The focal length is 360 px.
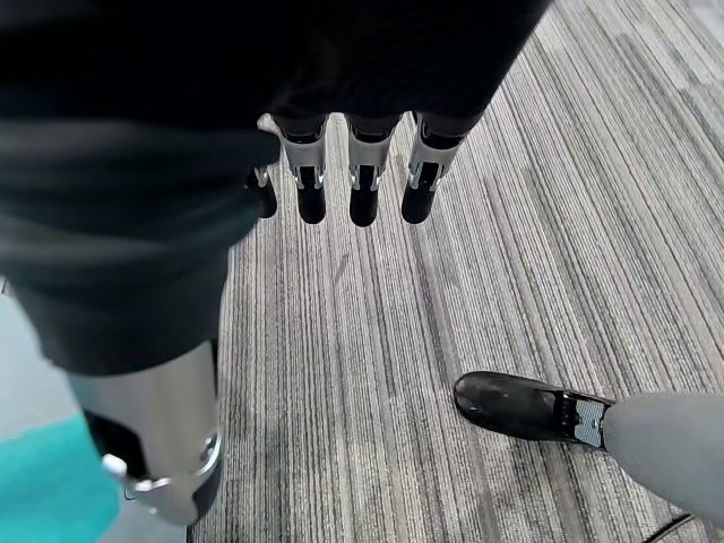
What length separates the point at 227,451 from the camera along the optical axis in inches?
18.27

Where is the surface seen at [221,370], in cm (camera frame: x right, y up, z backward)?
(-17.6, -11.6, -50.6)

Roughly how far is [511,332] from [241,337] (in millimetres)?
370

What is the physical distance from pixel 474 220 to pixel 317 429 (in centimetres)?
36.4

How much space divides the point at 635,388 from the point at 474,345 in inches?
7.11

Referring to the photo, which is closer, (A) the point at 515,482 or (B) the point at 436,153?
(B) the point at 436,153

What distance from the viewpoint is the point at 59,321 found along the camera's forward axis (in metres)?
0.057

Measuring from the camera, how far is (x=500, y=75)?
2.84 inches

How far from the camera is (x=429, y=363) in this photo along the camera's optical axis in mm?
454

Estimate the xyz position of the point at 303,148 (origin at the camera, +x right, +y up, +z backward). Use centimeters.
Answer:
(-1.5, 5.2, -13.2)

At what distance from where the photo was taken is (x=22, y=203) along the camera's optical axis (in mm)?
49

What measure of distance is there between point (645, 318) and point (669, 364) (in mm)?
58

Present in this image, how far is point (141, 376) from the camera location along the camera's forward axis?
0.065m

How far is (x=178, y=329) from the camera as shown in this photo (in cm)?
6.6

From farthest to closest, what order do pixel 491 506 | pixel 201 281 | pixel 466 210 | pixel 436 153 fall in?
pixel 466 210, pixel 491 506, pixel 436 153, pixel 201 281

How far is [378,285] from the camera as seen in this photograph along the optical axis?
503 millimetres

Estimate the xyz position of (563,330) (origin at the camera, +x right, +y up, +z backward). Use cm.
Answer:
(27.4, -5.2, -44.3)

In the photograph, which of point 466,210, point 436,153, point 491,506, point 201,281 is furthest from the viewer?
point 466,210

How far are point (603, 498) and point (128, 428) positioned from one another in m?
0.492

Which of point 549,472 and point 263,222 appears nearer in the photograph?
point 549,472

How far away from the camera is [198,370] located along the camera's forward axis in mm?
74

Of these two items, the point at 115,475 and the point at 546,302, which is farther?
the point at 546,302

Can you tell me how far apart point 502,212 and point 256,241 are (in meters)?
0.378
